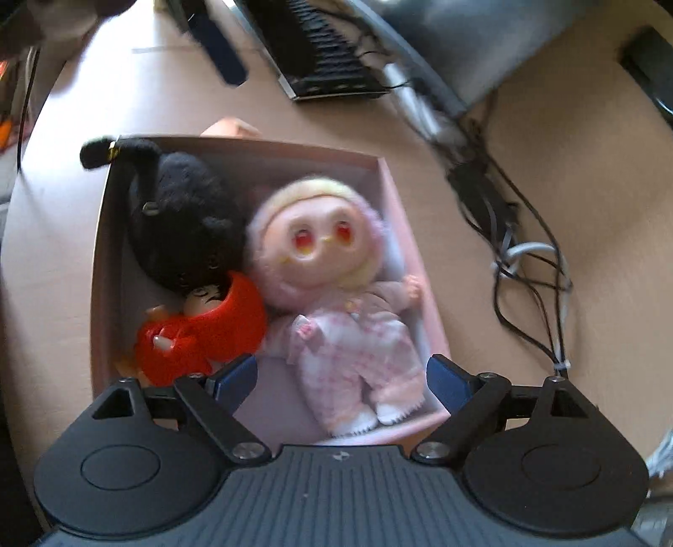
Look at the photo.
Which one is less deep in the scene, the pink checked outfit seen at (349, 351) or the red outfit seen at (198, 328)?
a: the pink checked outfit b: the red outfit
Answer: b: the red outfit
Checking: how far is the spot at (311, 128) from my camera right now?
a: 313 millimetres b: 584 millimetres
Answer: a: 313 millimetres
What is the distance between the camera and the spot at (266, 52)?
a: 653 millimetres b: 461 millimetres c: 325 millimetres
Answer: c: 325 millimetres
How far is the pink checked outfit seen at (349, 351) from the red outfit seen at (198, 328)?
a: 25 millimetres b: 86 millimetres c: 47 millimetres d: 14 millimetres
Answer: b: 86 millimetres
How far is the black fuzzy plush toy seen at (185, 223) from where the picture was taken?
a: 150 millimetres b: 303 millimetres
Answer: a: 150 millimetres
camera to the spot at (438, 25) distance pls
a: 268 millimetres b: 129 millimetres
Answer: a: 268 millimetres
